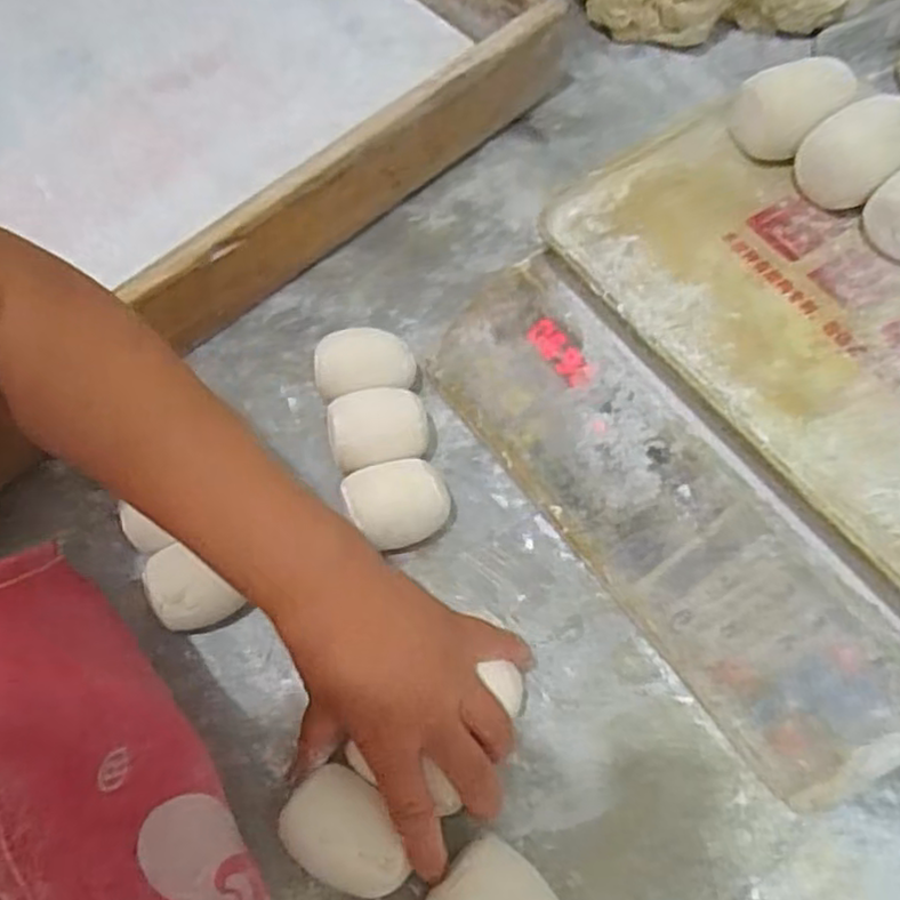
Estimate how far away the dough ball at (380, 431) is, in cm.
49.6
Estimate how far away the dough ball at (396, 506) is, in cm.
47.7
